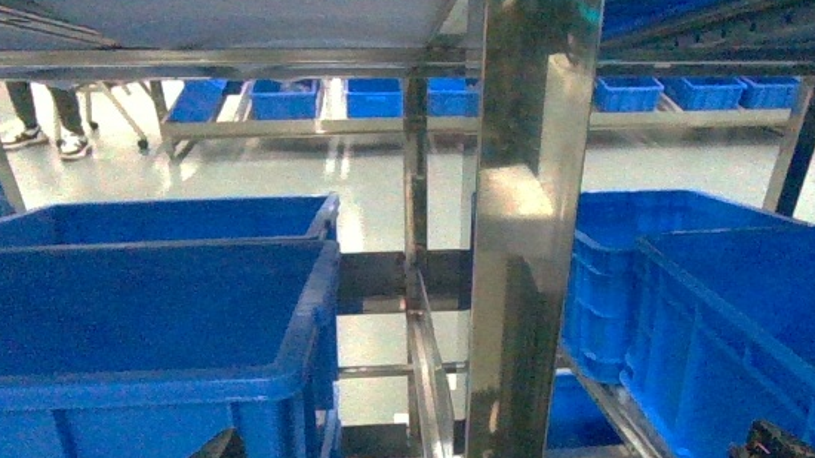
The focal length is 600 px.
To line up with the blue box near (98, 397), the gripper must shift left.
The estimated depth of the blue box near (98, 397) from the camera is 33.4 cm.
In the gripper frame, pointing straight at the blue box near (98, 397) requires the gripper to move down.
